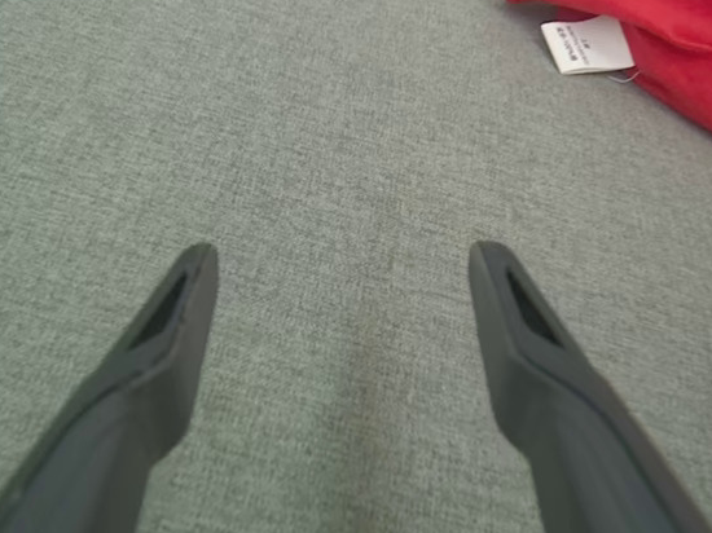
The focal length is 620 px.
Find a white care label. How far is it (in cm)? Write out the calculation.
Pixel: (585, 42)
Opposite edges: (550, 50), (626, 41)
Apparent span = √((626 - 550)² + (50 - 41)²) = 77 px
Actual span ≈ 3.2 cm
Depth = focal length · actual span / apparent span = 620 · 3.2 / 77 = 25.8 cm
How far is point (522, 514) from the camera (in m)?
0.134
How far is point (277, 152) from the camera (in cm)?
18.0
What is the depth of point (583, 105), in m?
0.230
